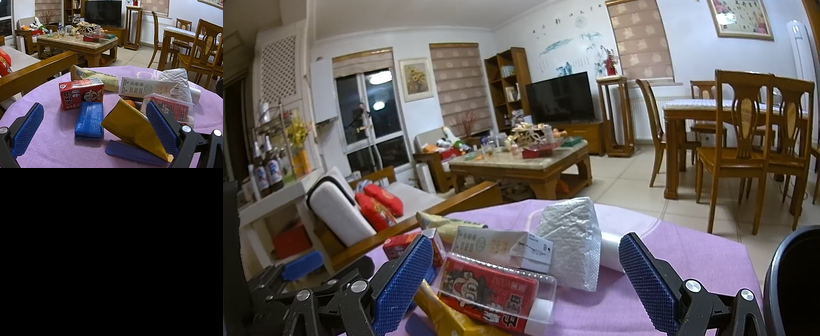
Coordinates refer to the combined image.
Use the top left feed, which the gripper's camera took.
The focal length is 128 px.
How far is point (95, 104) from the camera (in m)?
0.256
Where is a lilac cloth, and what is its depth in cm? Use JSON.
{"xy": [60, 161], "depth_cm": 15.8}
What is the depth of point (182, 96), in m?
0.230
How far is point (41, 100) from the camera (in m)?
0.291
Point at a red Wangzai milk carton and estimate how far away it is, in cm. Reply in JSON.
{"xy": [81, 95], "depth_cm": 26.9}
